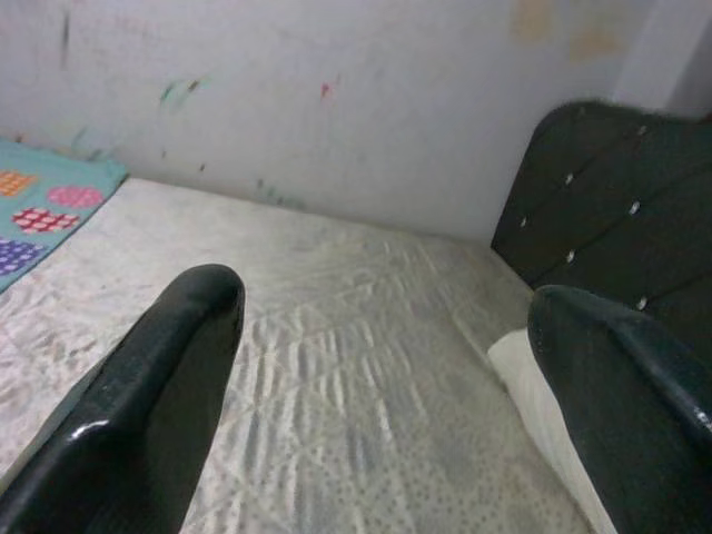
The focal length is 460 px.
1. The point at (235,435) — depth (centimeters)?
60.9 centimeters
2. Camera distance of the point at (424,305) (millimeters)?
1102 millimeters
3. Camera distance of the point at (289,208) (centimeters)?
148.9 centimeters
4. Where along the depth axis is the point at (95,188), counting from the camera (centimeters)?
119.1 centimeters
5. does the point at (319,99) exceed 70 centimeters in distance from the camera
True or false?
True
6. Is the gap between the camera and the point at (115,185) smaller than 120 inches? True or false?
True
